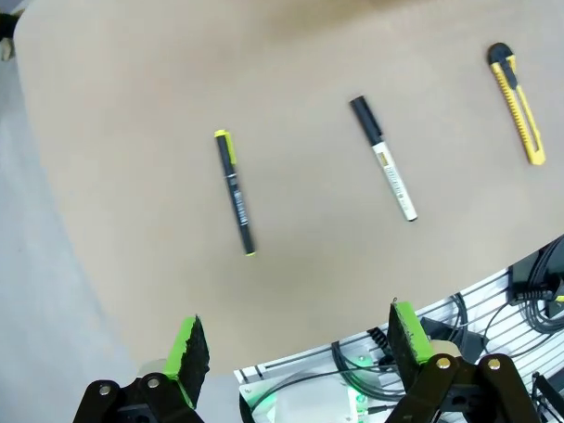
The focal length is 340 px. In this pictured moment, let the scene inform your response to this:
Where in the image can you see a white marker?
(382, 159)

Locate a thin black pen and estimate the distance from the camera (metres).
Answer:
[236,192], 0.341 metres

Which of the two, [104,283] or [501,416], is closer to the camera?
[501,416]

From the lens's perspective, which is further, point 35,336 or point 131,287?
point 35,336

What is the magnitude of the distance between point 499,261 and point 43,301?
1.964 m

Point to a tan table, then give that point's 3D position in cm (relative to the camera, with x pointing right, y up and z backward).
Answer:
[147,73], at (-15.0, 15.5, -33.5)

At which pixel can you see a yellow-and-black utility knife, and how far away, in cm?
(517, 103), 29.6 cm

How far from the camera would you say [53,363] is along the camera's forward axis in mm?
1549

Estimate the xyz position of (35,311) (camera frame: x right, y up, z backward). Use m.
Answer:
(-1.391, -0.564, -1.477)

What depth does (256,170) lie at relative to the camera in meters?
0.343

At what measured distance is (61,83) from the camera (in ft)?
1.132

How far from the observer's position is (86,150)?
35.7cm

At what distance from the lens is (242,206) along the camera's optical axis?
0.345 metres

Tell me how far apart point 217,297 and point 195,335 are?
0.254m

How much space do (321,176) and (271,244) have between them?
3.48 inches

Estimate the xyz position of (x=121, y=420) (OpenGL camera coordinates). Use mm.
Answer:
(-50, -66, -83)

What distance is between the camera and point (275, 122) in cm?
33.3

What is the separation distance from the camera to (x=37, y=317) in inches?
58.50

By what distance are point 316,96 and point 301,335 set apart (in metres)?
0.263

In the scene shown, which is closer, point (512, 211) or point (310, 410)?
point (512, 211)

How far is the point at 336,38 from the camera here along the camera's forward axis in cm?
31.2
